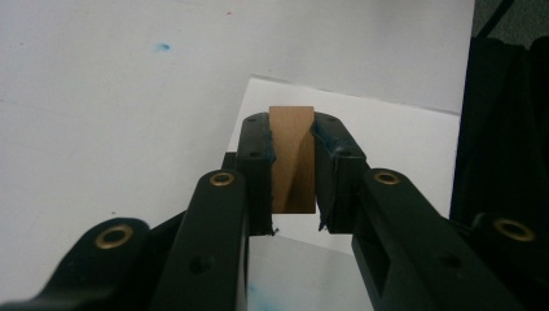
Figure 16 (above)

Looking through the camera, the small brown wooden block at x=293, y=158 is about 4.1 inches away.
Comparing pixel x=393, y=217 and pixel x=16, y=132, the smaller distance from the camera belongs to pixel x=393, y=217.
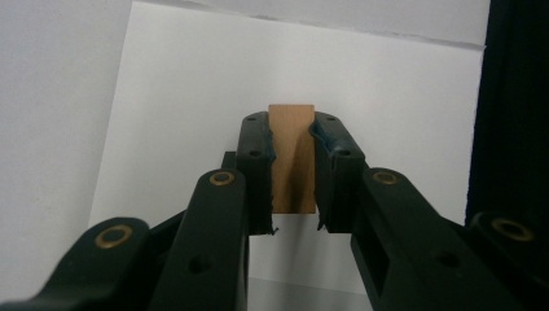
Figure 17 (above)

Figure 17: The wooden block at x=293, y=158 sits 4.0 inches from the camera.
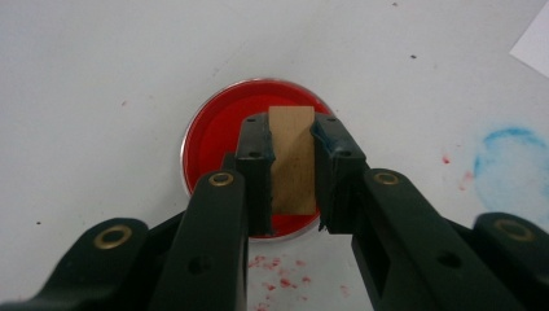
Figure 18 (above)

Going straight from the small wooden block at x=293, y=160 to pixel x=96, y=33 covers 5.9 inches.
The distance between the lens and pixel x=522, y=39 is 6.1 inches.
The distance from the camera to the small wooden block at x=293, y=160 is 4.1 inches.
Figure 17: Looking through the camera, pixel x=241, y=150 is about 3.3 inches away.
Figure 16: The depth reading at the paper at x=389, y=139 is 7.3 inches.
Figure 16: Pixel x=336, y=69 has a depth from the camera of 8.0 inches.
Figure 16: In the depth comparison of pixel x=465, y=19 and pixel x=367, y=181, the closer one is pixel x=367, y=181.
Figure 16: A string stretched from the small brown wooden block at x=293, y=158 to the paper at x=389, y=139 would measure 4.3 inches.
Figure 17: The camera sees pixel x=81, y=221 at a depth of 4.4 inches.
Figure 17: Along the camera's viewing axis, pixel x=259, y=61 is 4.5 inches out.
